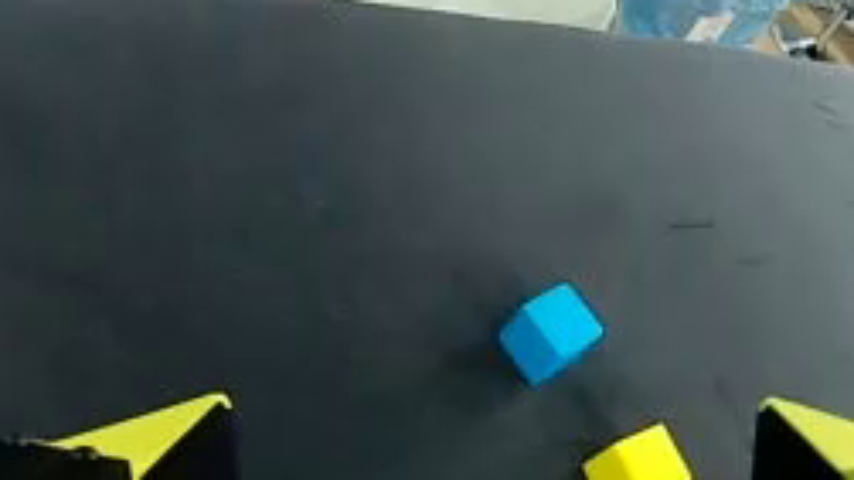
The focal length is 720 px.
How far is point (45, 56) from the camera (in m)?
0.32
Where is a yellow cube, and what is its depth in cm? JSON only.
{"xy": [637, 471], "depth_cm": 27.6}
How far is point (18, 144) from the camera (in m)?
0.28
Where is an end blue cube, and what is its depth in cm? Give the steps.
Location: (552, 328)
Edges: (515, 358), (586, 305)
Apparent size = √((586 − 515)² + (358 − 305)²) = 89 px
True size ≈ 4.1 cm
Distance = focal length × true size ÷ apparent size = 720 × 4.1 ÷ 89 = 33.2 cm
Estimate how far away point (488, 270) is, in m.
0.35
